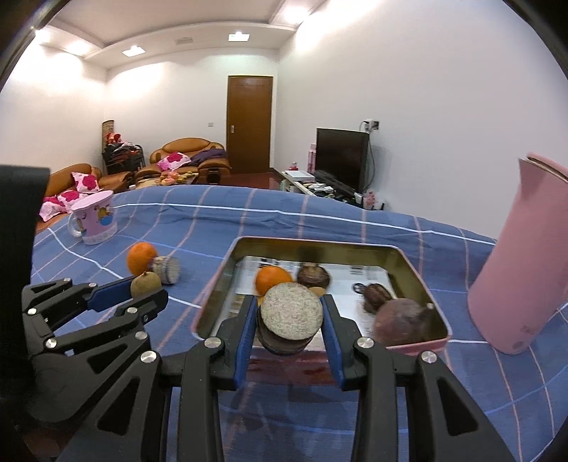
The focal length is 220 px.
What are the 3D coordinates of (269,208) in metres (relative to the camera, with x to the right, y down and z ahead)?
(-0.025, -0.055, 0.328)

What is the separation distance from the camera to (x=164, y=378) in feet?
0.20

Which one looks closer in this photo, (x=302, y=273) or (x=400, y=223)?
(x=302, y=273)

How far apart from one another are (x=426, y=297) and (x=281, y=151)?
3.94 meters

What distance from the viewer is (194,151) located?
3.36 meters

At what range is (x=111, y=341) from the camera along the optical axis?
0.262 ft

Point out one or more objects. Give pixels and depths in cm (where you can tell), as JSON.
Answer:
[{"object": "tall pink jug", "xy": [518, 256]}, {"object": "cut root chunk", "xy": [291, 313], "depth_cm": 10.2}]

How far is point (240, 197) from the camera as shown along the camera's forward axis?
34.7 centimetres

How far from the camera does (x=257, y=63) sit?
10.561ft

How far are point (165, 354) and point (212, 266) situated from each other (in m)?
0.14

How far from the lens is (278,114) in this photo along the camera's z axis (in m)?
3.68

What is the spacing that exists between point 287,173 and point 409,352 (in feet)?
7.36

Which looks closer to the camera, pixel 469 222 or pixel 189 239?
pixel 189 239

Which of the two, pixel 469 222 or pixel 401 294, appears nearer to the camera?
pixel 401 294

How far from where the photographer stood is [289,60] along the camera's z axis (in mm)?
2785

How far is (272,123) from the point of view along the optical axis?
156.48 inches

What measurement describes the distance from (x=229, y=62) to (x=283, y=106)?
5.081 feet

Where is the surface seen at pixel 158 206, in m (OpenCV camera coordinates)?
(-0.249, -0.074, 0.370)
